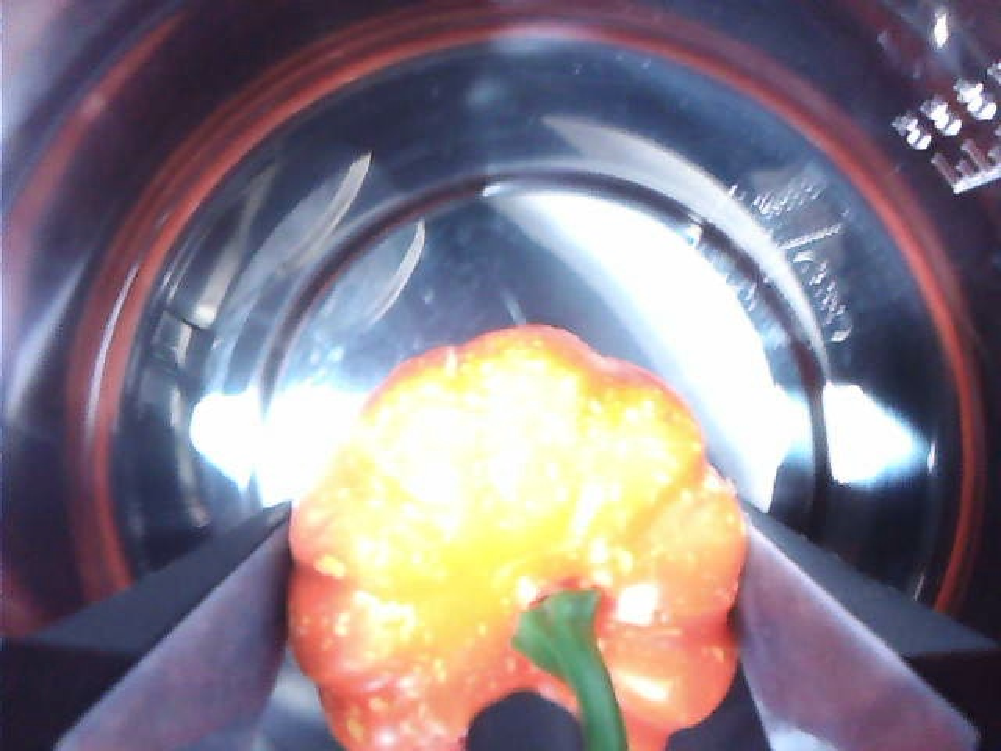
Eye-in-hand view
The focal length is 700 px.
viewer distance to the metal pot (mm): 146
